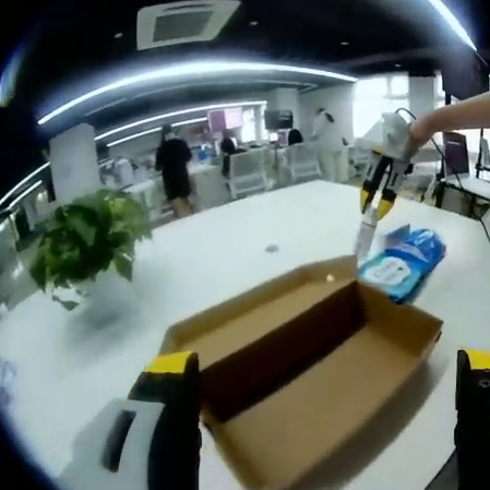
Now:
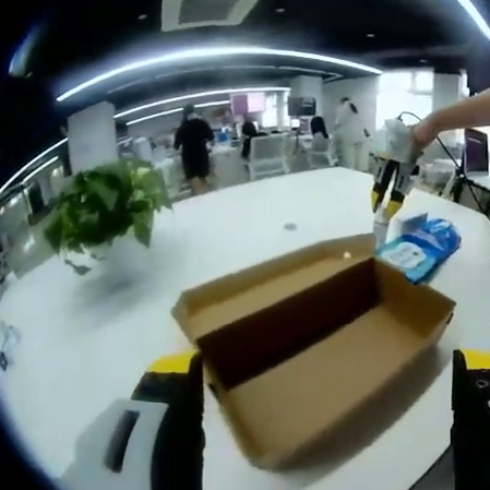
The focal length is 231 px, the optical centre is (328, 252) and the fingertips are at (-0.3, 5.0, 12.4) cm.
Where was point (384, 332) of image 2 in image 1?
[374, 353]
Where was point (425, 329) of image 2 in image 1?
[415, 347]
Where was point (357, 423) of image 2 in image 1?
[356, 444]
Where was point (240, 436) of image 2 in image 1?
[238, 470]
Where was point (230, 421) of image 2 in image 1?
[227, 456]
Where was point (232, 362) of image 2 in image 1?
[224, 396]
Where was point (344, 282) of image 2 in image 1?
[328, 307]
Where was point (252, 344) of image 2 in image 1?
[242, 377]
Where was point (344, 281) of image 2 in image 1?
[328, 306]
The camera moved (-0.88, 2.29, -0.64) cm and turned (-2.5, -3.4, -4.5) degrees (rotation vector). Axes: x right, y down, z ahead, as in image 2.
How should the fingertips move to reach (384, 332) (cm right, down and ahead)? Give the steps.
Same point in image 1: (374, 353)
Lens distortion: too large to triangulate
Depth by eye ≈ 33.8 cm
Right of the camera ≈ 8.7 cm
Down from the camera ≈ 12.5 cm
Offset = (right, down, depth) - fingertips = (8.7, 12.5, 33.8) - (-0.3, 5.0, 12.4) = (9.0, 7.5, 21.4) cm
Is that point where the fingertips would close? no
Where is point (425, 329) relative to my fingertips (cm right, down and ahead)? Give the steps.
Same point in image 1: (415, 347)
Lens distortion: too large to triangulate
Depth by eye ≈ 31.6 cm
Right of the camera ≈ 14.7 cm
Down from the camera ≈ 11.7 cm
Offset = (right, down, depth) - fingertips = (14.7, 11.7, 31.6) - (-0.3, 5.0, 12.4) = (15.0, 6.7, 19.2) cm
Is that point where the fingertips would close? no
